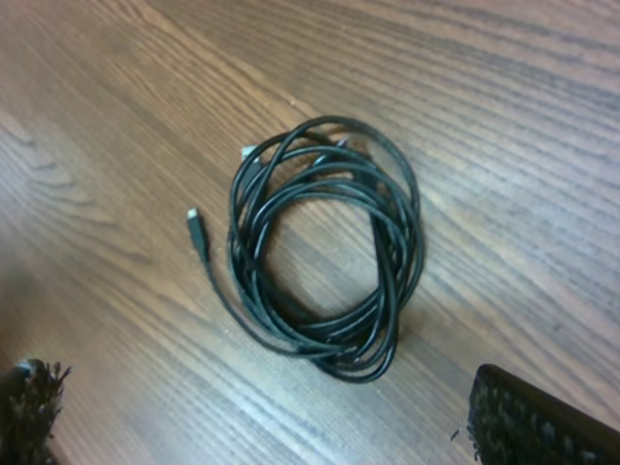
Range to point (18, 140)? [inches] 14.9 in.
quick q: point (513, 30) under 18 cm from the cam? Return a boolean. False
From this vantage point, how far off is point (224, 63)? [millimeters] 308 mm.
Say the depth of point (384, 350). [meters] 0.250 m.
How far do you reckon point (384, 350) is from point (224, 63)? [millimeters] 230 mm.
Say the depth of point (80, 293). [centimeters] 34.7 cm.
